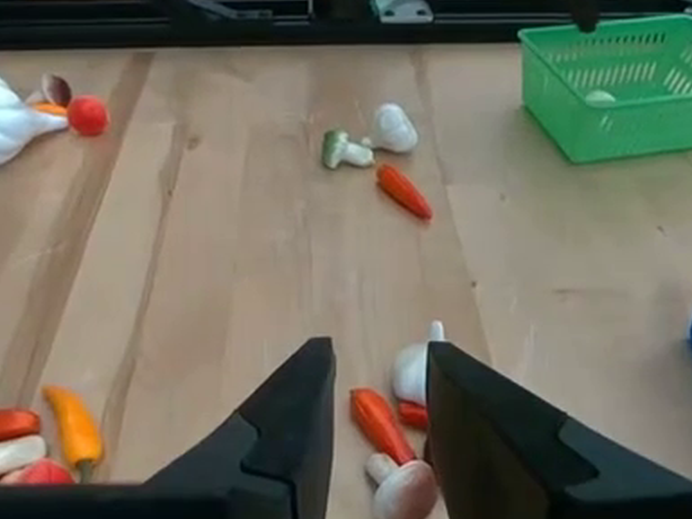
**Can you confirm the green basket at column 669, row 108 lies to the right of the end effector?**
yes

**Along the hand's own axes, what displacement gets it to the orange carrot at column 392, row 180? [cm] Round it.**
right: 3 centimeters, down: 3 centimeters and forward: 29 centimeters

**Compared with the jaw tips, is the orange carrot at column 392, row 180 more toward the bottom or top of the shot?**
top

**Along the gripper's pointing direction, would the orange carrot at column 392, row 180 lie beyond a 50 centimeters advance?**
no

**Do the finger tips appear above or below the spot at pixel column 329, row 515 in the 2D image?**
above

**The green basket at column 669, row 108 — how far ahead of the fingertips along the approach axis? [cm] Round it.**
30 centimeters

